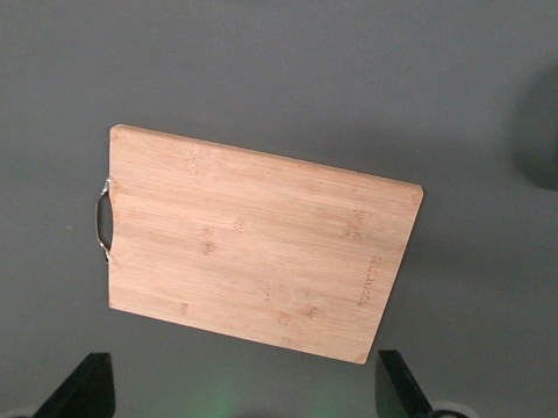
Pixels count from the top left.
In terms of distance to the camera, which is greater: point (x=373, y=348) or point (x=216, y=196)? -> point (x=373, y=348)
Tell me: point (x=5, y=89) or point (x=69, y=290), which is nearer the camera? -> point (x=5, y=89)
Let me know the depth of point (x=258, y=224). Answer in mm. -> 493 millimetres
Depth reading at point (x=309, y=36) in mm? -> 423 millimetres
i need the depth for point (x=513, y=129)
Answer in mm. -> 436 millimetres
How far is point (x=513, y=129) from point (x=373, y=348) in mm? -> 300 millimetres
